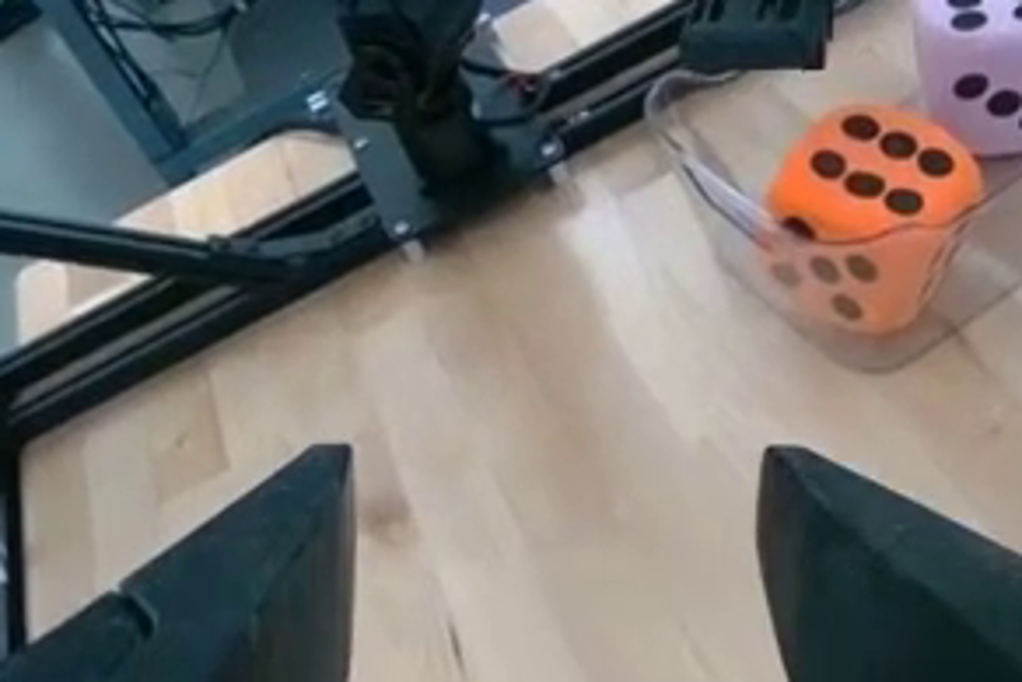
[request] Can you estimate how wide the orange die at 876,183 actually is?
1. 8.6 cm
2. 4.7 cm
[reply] 1.
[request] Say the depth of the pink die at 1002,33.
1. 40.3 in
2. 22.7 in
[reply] 2.
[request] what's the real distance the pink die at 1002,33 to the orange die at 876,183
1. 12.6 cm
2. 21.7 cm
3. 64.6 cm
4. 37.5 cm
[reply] 1.
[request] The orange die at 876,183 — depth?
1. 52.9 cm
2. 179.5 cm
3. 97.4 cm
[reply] 1.
